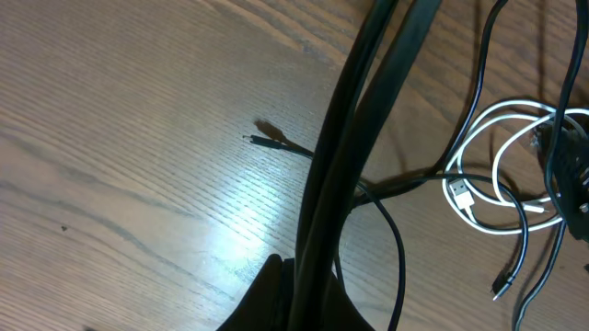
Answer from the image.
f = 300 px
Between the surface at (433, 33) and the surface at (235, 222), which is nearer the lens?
Looks like the surface at (433, 33).

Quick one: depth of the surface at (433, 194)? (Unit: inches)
I'd say 10.5 inches.

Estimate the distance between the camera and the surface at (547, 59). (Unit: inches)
The surface at (547, 59) sits about 9.0 inches away.

